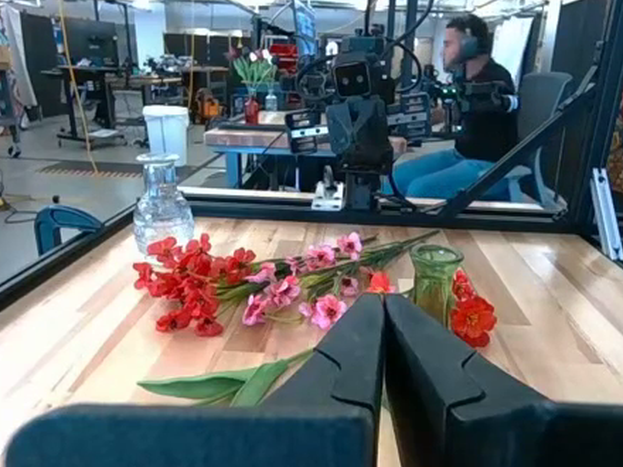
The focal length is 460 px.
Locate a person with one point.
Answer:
(476, 84)

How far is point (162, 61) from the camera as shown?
486.8cm

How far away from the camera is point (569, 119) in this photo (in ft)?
2.231

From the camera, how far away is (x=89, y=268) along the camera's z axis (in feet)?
1.917

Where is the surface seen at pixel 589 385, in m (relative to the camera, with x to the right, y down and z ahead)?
(0.236, 0.129, 0.369)

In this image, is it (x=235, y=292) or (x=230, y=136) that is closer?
(x=235, y=292)

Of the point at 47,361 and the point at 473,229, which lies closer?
the point at 47,361

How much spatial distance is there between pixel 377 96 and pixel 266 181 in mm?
1421

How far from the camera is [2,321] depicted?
0.465m

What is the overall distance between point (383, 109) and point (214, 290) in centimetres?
28.9

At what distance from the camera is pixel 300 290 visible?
49.8cm

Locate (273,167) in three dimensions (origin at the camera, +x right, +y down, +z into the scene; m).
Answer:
(-0.150, -0.270, 1.907)

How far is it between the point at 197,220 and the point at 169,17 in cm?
478.7

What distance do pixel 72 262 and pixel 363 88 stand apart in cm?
42.6

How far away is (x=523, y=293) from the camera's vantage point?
0.525m

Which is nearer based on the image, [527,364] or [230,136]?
[527,364]

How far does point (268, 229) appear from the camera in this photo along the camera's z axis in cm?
73.0

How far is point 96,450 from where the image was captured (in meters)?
0.036
